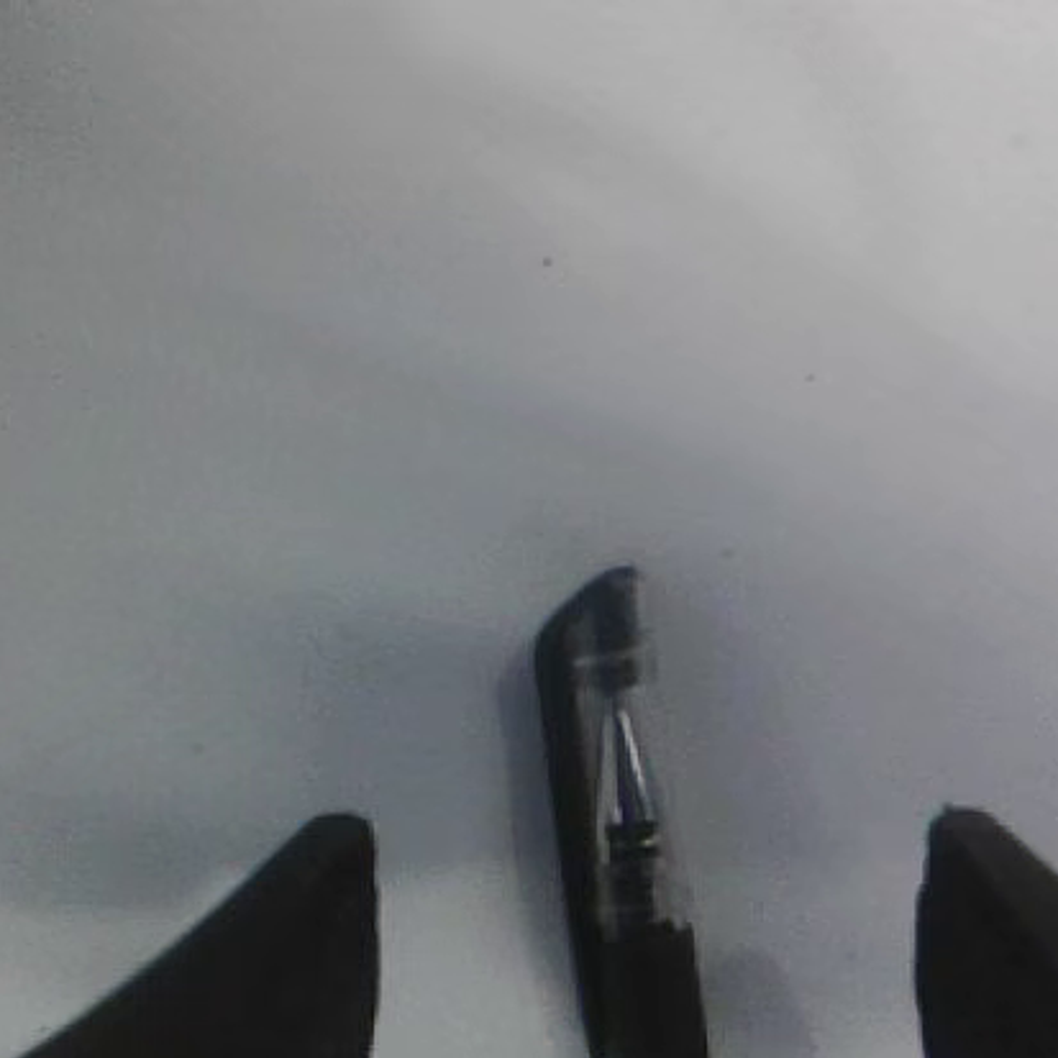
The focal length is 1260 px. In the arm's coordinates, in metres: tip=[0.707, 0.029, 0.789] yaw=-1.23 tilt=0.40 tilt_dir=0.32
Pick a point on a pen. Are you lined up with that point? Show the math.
Pen: pixel (593, 664)
Going straight down, the gripper lands at: (648, 882)
Gap right in the picture ≈ -0.006 m
Gap up in the picture ≈ 0.022 m
Picture right, in the arm's axes = (cos(yaw), sin(yaw)) = (cos(-1.23), sin(-1.23)) = (0.334, -0.942)
Picture up, in the arm's axes = (-sin(yaw), cos(yaw)) = (0.942, 0.334)
Move = gap right × picture right + gap up × picture up = -0.006 × (0.334, -0.942) + 0.022 × (0.942, 0.334) = (0.019, 0.013) m
Target = tip + move = (0.707, 0.029) + (0.019, 0.013) = (0.726, 0.042) m
Distance to move = √(0.019² + 0.013²) = 0.023 m
Lined up (within 0.02 m)? 0.023 ≥ 0.02, so no
